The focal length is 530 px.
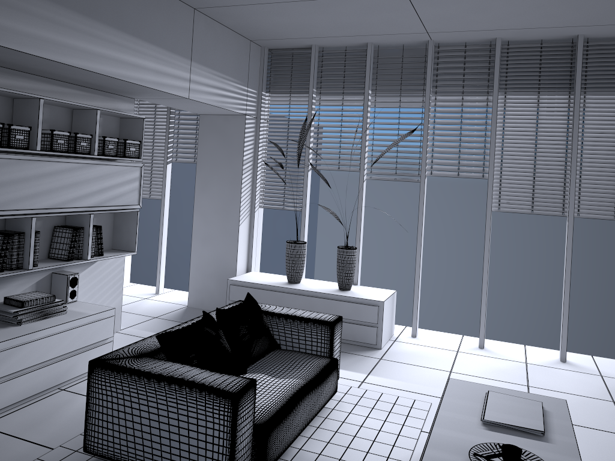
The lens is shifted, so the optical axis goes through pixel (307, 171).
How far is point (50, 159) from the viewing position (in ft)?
12.5

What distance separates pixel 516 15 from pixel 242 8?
2394mm

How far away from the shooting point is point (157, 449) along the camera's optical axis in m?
2.59

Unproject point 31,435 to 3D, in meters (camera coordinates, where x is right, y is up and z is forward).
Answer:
(-1.58, -1.51, 3.02)

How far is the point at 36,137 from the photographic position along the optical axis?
3733 mm

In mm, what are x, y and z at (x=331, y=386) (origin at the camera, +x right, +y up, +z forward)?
(163, -1438, 3544)

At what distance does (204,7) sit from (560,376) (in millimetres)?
4490

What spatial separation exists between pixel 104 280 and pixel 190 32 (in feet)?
7.85

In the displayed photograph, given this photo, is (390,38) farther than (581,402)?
Yes

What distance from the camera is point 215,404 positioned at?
2.47m

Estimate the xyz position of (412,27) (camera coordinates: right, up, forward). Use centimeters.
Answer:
(100, 138, 506)

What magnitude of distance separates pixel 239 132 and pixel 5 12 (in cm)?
304

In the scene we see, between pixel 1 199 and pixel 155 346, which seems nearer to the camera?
pixel 155 346

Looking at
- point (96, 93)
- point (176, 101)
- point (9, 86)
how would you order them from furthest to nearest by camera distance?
point (176, 101) > point (96, 93) > point (9, 86)

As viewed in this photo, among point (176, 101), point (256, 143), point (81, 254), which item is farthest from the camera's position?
point (256, 143)

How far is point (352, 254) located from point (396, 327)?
109 centimetres

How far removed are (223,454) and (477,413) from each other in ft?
4.33

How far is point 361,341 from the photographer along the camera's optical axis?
5.00 meters

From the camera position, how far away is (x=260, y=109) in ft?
20.1

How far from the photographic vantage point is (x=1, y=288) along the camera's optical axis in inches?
151

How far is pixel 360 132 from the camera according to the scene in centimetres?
581

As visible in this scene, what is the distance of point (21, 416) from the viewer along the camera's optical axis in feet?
10.6

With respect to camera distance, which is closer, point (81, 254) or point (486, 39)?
point (81, 254)
